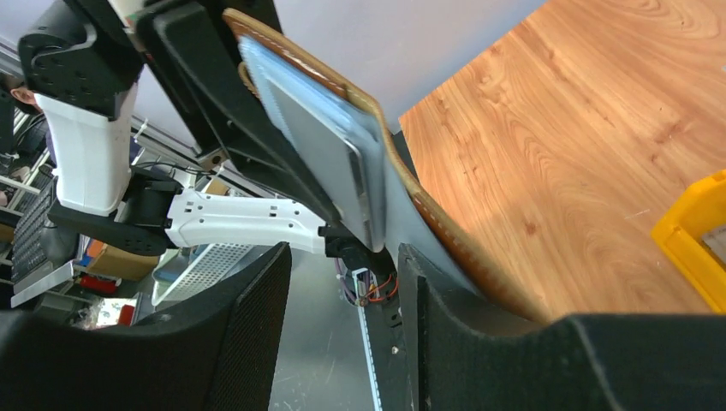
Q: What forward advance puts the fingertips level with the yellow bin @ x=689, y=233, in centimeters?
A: 10.2
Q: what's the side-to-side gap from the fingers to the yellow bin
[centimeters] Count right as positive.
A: 28.8
